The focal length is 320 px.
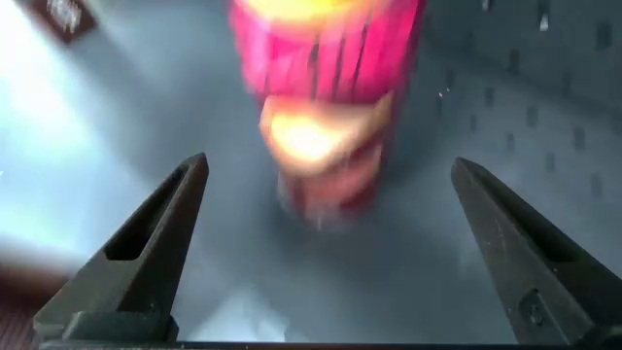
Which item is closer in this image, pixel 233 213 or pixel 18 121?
pixel 233 213

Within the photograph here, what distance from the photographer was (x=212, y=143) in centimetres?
25.0

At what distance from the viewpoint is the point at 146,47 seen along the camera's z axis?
12.55 inches

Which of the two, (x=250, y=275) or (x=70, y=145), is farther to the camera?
(x=70, y=145)

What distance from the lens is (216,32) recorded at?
31.7cm

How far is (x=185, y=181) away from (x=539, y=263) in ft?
0.321

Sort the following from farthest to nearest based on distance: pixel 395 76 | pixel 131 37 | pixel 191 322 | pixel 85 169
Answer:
1. pixel 131 37
2. pixel 85 169
3. pixel 191 322
4. pixel 395 76

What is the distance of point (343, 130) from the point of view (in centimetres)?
14.0

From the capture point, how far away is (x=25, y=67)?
12.51 inches

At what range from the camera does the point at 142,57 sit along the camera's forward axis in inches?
12.23

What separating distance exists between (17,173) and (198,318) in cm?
19.6

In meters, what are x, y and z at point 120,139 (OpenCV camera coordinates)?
(-0.155, -0.029, 0.260)

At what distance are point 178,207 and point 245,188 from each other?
136 millimetres

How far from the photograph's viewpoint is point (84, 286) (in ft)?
0.220

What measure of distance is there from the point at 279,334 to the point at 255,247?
0.177 feet

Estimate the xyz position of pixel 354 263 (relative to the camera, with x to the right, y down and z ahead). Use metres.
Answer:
(0.028, 0.055, 0.195)

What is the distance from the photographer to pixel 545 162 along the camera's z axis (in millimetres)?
210
